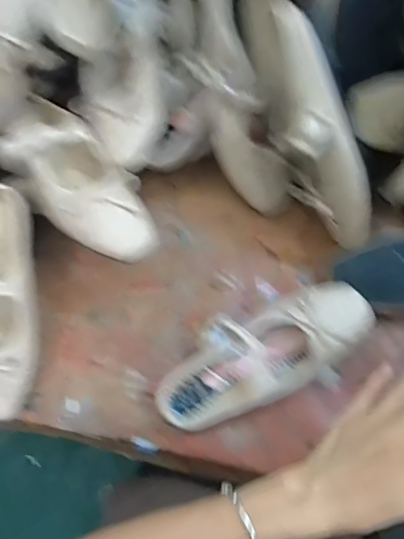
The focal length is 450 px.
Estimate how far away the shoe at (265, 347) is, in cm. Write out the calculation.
Opposite edges: (154, 397), (372, 308)
Real size across the line of sight: about 25.1 cm
Size in pixels = sqrt((372 - 154)^2 + (397 - 308)^2) = 235 px
Distance from the camera = focal length * real size / size in pixels = 450 * 25.1 / 235 = 48.1 cm
